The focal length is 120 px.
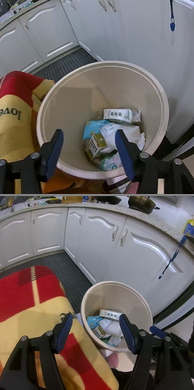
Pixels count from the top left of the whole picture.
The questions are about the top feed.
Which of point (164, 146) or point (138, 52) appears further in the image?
point (164, 146)

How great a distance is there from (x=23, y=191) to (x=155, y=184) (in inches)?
2.76

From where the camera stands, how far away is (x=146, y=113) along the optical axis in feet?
0.979

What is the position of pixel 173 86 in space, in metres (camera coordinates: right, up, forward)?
(0.240, 0.034, 0.318)

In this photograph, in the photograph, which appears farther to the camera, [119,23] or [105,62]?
[119,23]

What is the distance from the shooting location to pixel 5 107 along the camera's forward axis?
187mm

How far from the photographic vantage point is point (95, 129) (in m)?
0.401

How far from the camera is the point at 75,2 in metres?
0.628

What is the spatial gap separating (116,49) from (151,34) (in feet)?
0.943

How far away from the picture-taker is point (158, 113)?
0.684 ft

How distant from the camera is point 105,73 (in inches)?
12.31

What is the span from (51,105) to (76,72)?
107mm

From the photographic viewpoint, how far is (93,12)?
52.5 centimetres

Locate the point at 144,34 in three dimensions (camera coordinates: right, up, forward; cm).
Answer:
(15.1, 19.7, 31.8)

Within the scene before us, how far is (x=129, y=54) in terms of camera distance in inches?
18.75

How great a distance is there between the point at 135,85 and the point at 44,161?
266mm

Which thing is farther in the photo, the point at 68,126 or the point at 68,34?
the point at 68,34
